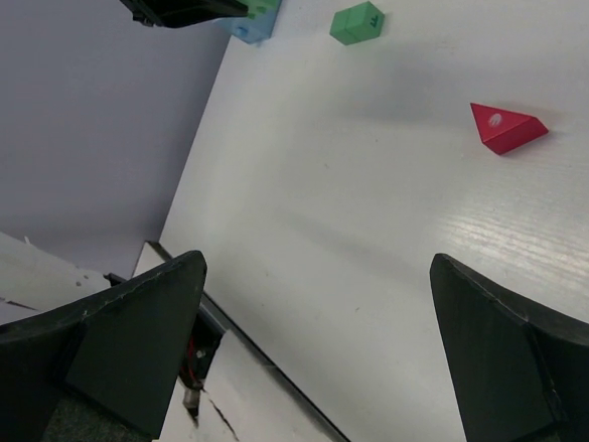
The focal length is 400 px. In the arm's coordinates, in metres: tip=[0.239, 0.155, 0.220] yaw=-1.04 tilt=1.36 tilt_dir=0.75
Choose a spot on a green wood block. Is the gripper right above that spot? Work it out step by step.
Green wood block: pixel (338, 26)
Where the gripper would land: (526, 315)
Offset right in the picture ≈ -0.141 m
Offset up in the picture ≈ 0.354 m
Picture right, in the arm's axes = (cos(yaw), sin(yaw)) = (cos(-1.04), sin(-1.04)) = (0.506, -0.862)
Picture up, in the arm's axes = (-sin(yaw), cos(yaw)) = (0.862, 0.506)
Move = offset right × picture right + offset up × picture up = -0.141 × (0.506, -0.862) + 0.354 × (0.862, 0.506) = (0.234, 0.301) m
Target = tip + move = (0.239, 0.155) + (0.234, 0.301) = (0.473, 0.456) m
Distance to move = √(0.234² + 0.301²) = 0.381 m
Lined up (within 0.02 m)? 0.381 ≥ 0.02, so no
